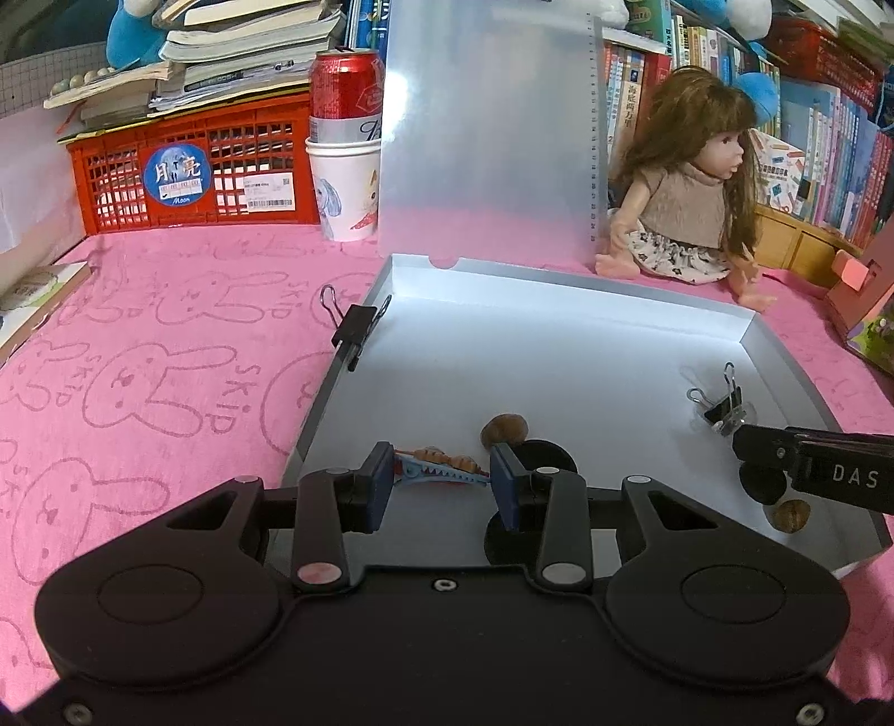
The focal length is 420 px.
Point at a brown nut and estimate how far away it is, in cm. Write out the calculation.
Pixel: (507, 427)
Edge pixels: (480, 434), (527, 426)
Size in the image = √((527 − 480)² + (434 − 426)²) = 48 px
Physical size ≈ 2.2 cm
Depth = focal length × physical size / size in the image = 420 × 2.2 / 48 = 19.3 cm
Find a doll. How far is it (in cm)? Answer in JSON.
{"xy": [684, 223], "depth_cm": 36.3}
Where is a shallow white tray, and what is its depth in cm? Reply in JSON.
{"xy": [600, 361], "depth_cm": 25.3}
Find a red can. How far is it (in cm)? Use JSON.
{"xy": [346, 79], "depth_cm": 28.2}
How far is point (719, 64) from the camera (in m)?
0.356
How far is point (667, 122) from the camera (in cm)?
30.9
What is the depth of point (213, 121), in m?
0.346
